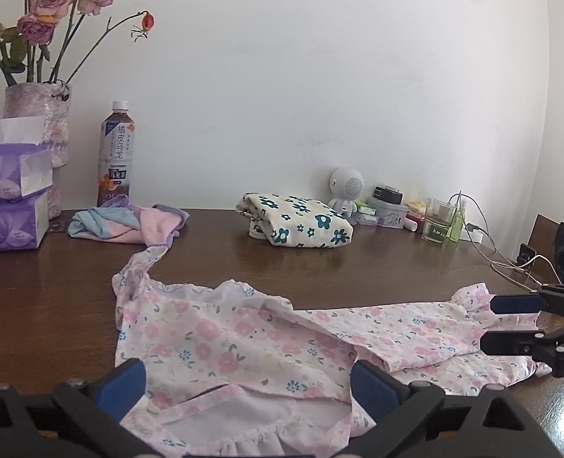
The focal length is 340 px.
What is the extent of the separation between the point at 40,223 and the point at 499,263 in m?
1.034

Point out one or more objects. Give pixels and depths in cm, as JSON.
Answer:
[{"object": "folded teal-flowered cloth", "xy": [298, 225], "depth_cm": 54.8}, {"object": "dark wooden worktop", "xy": [19, 318], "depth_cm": 23.8}, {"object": "tea bottle", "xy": [117, 157], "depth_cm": 54.9}, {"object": "rumpled pink floral garment", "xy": [249, 346], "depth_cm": 25.6}]

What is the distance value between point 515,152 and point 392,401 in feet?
5.248

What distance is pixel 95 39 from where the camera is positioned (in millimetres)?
512

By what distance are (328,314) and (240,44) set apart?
0.591 meters

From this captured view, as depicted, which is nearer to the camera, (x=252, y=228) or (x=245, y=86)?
(x=252, y=228)

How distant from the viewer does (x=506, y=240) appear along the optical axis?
1.422 metres

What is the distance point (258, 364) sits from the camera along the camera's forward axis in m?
0.244

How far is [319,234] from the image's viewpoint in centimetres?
57.1

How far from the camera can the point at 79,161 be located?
571 mm

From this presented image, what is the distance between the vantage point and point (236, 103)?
2.275 ft

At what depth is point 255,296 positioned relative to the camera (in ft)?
1.045

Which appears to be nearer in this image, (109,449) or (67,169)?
(109,449)

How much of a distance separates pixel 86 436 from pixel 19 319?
0.268 metres

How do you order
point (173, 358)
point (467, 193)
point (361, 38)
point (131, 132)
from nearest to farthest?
point (173, 358)
point (131, 132)
point (361, 38)
point (467, 193)

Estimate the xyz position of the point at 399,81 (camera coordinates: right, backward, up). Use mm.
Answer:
(332, -862, 425)

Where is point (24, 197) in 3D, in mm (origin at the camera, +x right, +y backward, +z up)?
(-317, -338, 53)

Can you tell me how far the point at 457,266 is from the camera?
0.675m
